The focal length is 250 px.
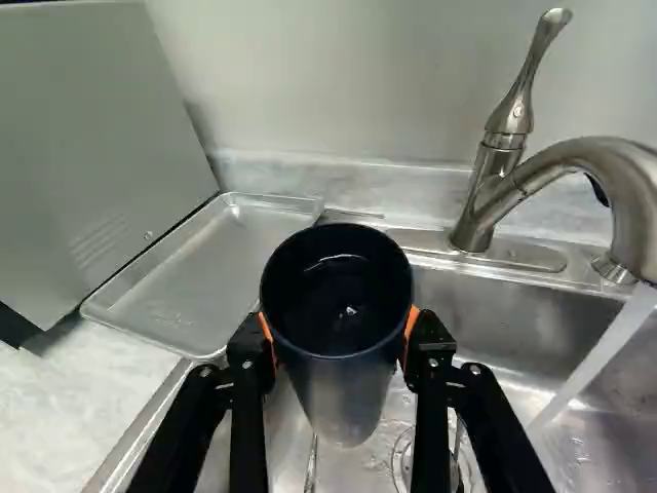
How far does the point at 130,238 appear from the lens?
0.358 m

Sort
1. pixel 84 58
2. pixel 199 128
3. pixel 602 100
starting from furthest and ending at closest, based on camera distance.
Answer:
pixel 199 128
pixel 602 100
pixel 84 58

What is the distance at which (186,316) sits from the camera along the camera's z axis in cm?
32.1

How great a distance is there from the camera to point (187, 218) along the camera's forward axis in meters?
0.452

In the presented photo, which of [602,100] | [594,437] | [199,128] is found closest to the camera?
[602,100]

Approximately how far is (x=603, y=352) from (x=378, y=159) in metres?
0.372

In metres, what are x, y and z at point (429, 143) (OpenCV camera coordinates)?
(0.148, -0.184, 0.397)

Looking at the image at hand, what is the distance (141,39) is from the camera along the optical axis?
323 mm

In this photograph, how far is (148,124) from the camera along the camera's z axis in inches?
13.96

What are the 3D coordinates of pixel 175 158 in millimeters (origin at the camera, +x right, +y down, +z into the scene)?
(-271, -162, 404)

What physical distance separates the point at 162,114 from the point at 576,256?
0.657 m

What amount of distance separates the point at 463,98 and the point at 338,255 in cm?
34.5

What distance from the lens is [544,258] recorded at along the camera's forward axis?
1.142ft

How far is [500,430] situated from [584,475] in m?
0.435

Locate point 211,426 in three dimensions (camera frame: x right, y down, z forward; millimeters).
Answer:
(-60, 80, 115)

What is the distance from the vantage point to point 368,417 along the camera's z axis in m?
0.144

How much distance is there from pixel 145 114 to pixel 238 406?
1.419 ft

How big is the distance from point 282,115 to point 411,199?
274 mm

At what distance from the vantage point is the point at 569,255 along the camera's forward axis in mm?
358

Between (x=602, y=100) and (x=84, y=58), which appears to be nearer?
(x=84, y=58)

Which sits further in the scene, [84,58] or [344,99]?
[344,99]

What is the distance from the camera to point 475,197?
0.306 m

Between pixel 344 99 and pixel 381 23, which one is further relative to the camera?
pixel 344 99
